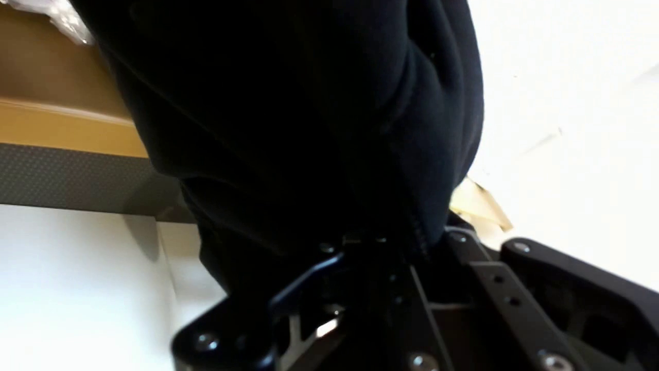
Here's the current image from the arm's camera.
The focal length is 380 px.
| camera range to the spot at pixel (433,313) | 9.5 centimeters |
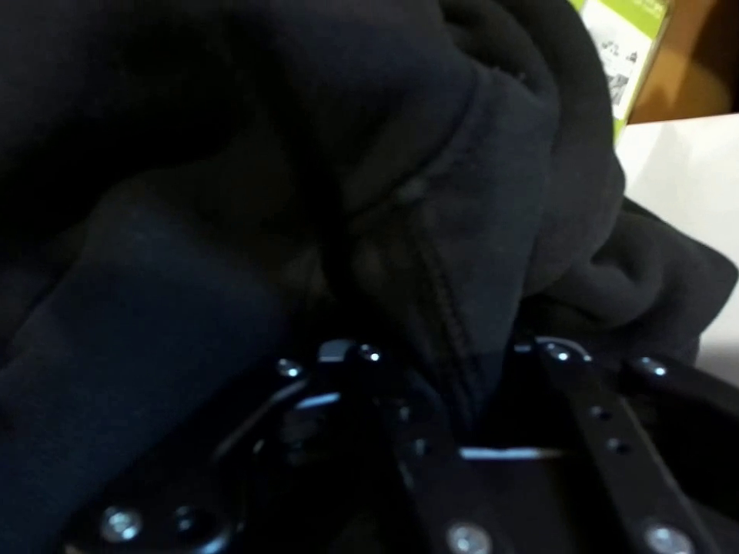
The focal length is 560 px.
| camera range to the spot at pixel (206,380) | 11.5 centimeters |
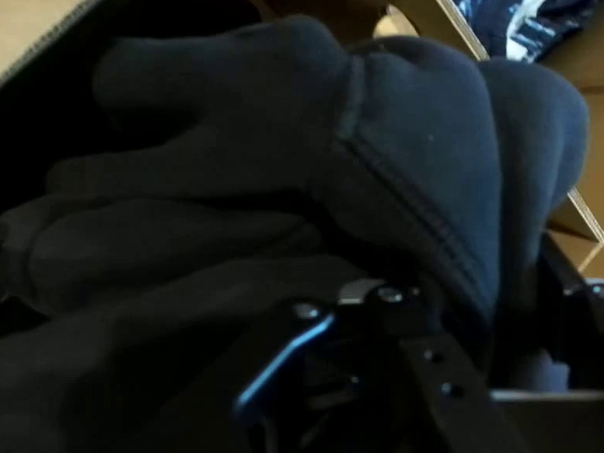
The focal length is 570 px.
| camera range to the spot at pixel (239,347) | 11.1 centimeters |
